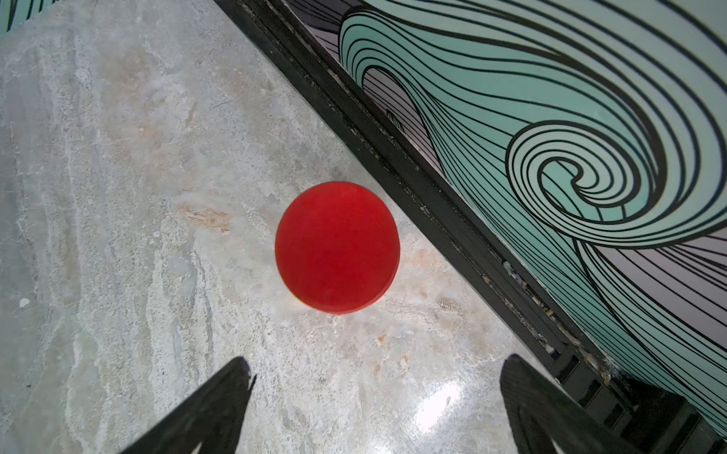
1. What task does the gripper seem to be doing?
Reaching for a round red object
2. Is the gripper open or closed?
The gripper is open, with its two dark fingers spread well apart.
3. farther from camera: pixel [419, 19] or pixel [128, 359]?
pixel [128, 359]
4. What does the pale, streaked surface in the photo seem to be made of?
Stone or stone-look tile
5. Along the viewing direction, how far away is the red lid located at [337, 247], in inches? Number only.
5.5
